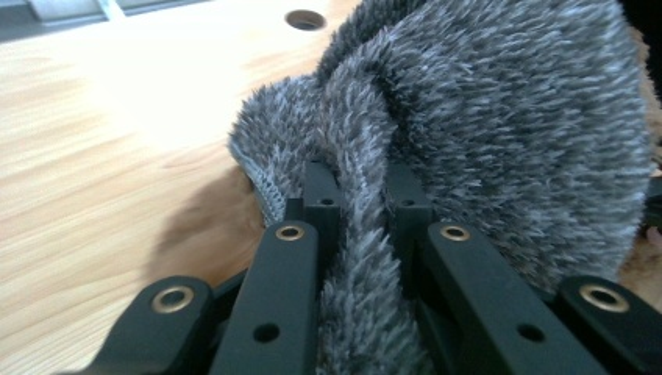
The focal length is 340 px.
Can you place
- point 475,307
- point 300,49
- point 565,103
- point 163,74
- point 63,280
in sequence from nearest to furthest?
point 475,307 → point 565,103 → point 63,280 → point 163,74 → point 300,49

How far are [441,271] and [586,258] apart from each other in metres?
0.069

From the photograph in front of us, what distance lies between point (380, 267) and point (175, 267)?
0.563ft

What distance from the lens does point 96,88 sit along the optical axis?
0.292 m

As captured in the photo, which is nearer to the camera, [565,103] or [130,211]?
[565,103]

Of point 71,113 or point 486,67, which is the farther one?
point 71,113

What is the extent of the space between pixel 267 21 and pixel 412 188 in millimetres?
372

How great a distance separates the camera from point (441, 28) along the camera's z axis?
0.358ft

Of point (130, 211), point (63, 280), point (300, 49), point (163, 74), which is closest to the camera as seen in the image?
point (63, 280)

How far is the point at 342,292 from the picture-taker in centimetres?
8.1

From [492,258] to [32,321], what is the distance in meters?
0.234

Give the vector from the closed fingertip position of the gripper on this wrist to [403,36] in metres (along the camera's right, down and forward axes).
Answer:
(0.019, -0.045, 0.004)

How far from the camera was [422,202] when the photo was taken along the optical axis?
0.282 feet

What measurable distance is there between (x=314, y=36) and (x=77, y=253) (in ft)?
1.031

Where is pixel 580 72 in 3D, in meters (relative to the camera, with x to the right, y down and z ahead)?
(0.074, -0.034, 0.100)

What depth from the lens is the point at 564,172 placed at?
10.5 centimetres

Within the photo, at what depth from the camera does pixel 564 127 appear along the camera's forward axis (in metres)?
0.102

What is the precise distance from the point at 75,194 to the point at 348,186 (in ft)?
0.744

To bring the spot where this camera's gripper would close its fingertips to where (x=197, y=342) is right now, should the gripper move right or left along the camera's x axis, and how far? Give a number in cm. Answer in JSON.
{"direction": "left", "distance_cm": 2.7}

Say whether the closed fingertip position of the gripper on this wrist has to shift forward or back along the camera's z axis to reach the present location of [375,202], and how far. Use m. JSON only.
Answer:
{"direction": "back", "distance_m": 0.018}

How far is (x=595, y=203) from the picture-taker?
0.338ft

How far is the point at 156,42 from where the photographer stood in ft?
1.117

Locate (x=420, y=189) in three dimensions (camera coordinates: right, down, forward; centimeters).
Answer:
(2.4, 0.1, 9.2)

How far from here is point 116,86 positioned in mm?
297

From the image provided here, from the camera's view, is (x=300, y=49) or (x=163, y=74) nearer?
(x=163, y=74)

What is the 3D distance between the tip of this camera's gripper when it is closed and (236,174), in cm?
17.1

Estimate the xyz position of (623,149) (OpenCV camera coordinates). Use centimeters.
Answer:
(8.7, -1.1, 9.9)
